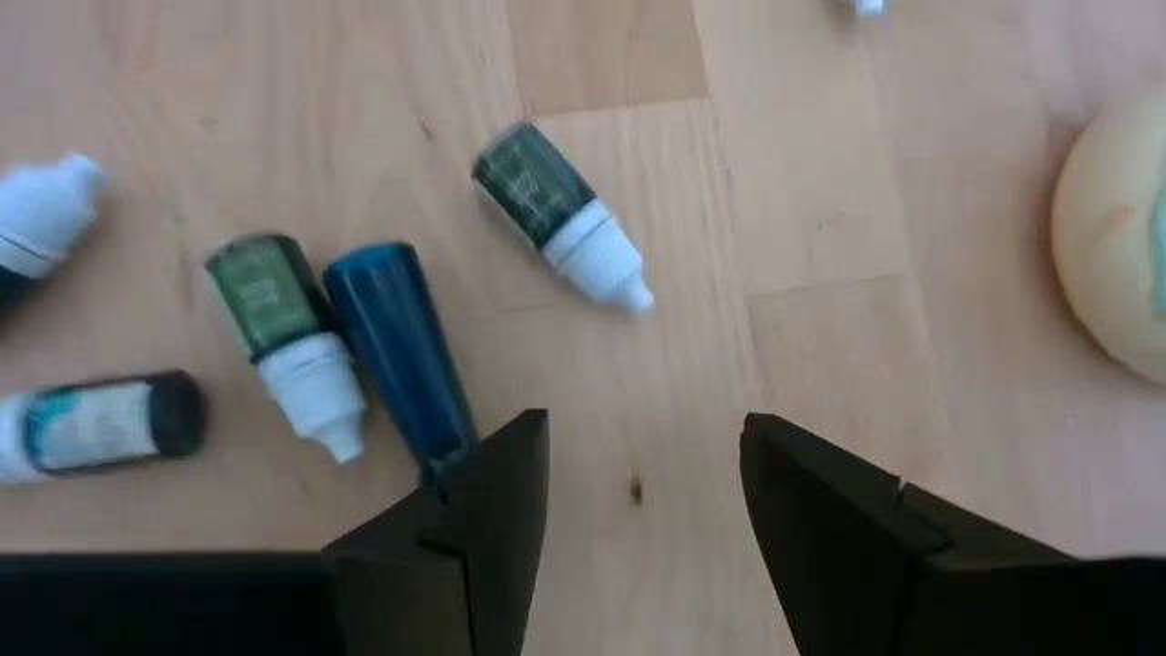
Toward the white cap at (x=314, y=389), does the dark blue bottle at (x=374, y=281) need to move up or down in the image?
Down.
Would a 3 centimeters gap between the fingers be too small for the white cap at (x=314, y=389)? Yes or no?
No.
